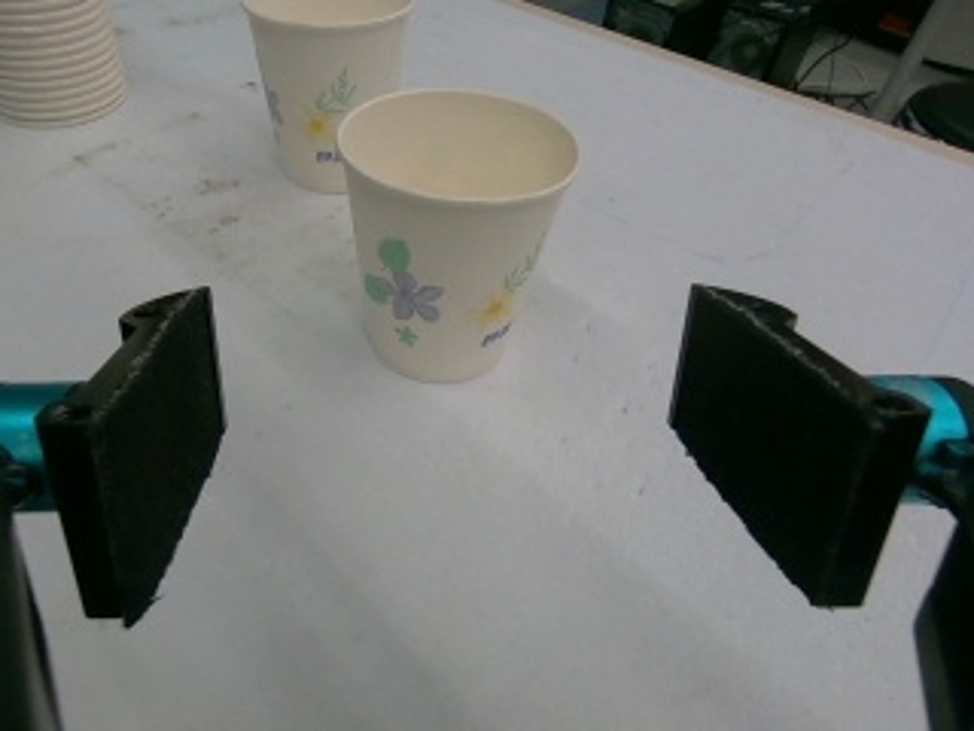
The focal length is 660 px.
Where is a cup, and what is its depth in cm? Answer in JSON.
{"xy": [461, 159], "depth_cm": 23.0}
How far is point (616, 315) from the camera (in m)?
0.268
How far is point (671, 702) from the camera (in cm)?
16.6
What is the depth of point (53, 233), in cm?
28.9
